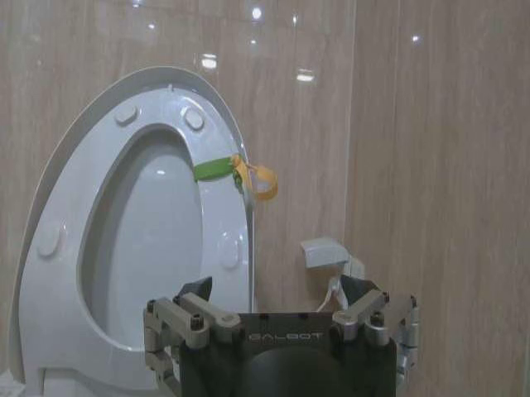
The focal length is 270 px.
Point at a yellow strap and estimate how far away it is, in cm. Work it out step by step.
Position in the image: (267, 175)
Endpoints: (238, 155), (274, 195)
Span in the image = √((274 − 238)² + (195 − 155)²) = 54 px
Actual span ≈ 8.9 cm
Depth = focal length × actual span ÷ span in the image = 270 × 8.9 ÷ 54 = 44.5 cm
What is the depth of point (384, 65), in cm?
65.9
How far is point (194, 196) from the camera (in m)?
0.534
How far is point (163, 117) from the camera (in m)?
0.528
